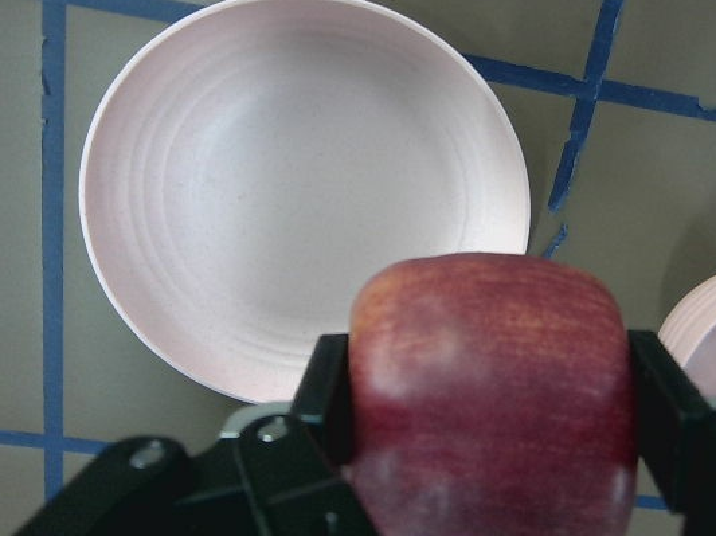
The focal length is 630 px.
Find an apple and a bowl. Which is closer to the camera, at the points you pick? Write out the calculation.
Apple: pixel (490, 375), depth ≈ 12.9 cm
Bowl: pixel (297, 143), depth ≈ 28.8 cm
Depths: 12.9 < 28.8
Closer to the camera: apple
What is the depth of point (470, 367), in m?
0.129
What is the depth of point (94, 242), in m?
0.275
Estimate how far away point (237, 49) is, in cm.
26.4
